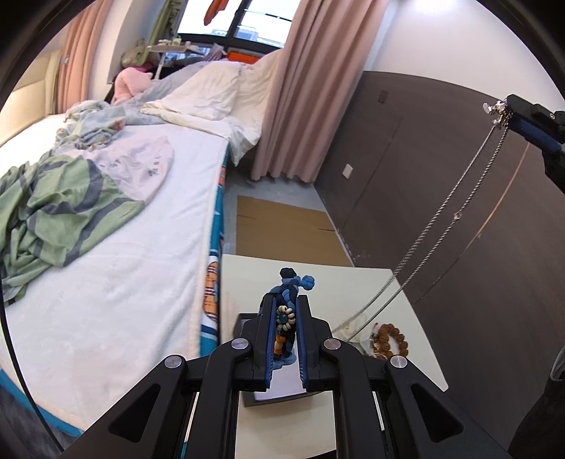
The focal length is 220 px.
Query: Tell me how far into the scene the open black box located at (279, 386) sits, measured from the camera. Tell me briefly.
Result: Looking through the camera, the open black box located at (279, 386) is about 21.6 centimetres away.
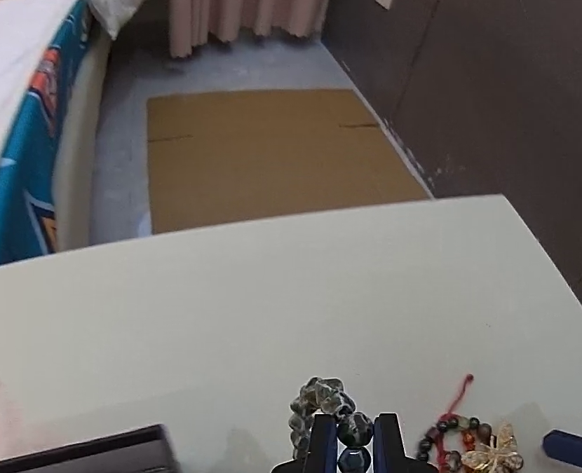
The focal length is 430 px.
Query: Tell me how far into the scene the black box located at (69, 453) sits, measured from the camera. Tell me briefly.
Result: Looking through the camera, the black box located at (69, 453) is about 14.3 centimetres away.
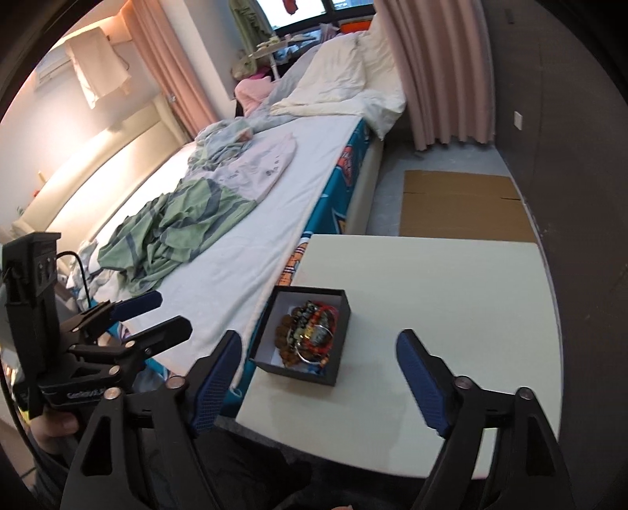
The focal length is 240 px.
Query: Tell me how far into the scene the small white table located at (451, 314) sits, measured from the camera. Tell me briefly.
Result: Looking through the camera, the small white table located at (451, 314) is about 29.7 centimetres away.
